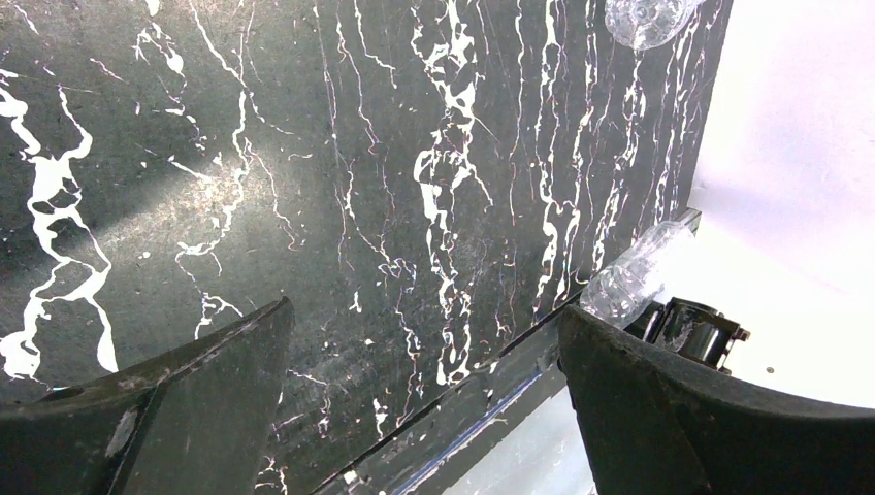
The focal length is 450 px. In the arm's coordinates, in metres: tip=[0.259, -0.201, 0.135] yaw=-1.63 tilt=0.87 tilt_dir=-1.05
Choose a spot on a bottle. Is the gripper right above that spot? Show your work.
Bottle: pixel (621, 289)
Where the gripper would land: (265, 218)
Error right in the image ≈ 0.374 m
Error up in the image ≈ -0.176 m
Image right, in the arm's axes = (cos(yaw), sin(yaw)) = (cos(-1.63), sin(-1.63)) = (-0.059, -0.998)
Image up, in the arm's axes = (-sin(yaw), cos(yaw)) = (0.998, -0.059)
Move = error right · image right + error up · image up = 0.374 · (-0.059, -0.998) + (-0.176) · (0.998, -0.059) = (-0.198, -0.363) m
Target = tip + move = (0.259, -0.201) + (-0.198, -0.363) = (0.061, -0.564) m
Distance to move = √((-0.198)² + (-0.363)²) = 0.413 m
Lined up (within 0.02 m)? 0.413 ≥ 0.02, so no
